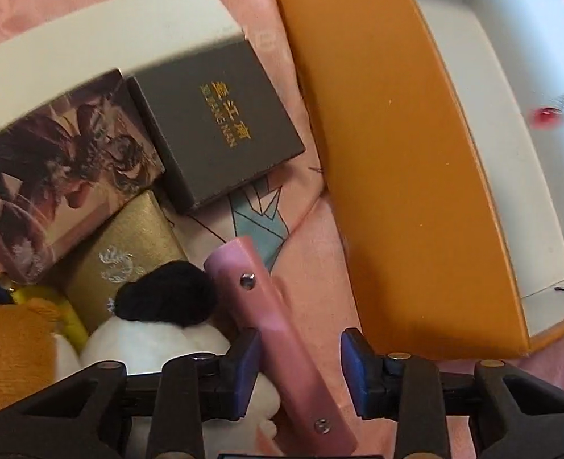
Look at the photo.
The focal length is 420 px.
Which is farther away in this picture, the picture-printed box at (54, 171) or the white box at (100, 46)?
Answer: white box
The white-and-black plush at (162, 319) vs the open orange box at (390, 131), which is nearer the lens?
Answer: white-and-black plush
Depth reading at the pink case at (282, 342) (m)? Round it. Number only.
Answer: 0.16
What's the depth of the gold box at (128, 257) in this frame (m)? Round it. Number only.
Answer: 0.18
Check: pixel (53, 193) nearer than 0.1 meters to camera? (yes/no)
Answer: no
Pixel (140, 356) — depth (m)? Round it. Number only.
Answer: 0.13
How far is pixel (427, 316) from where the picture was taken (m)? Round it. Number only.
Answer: 0.18
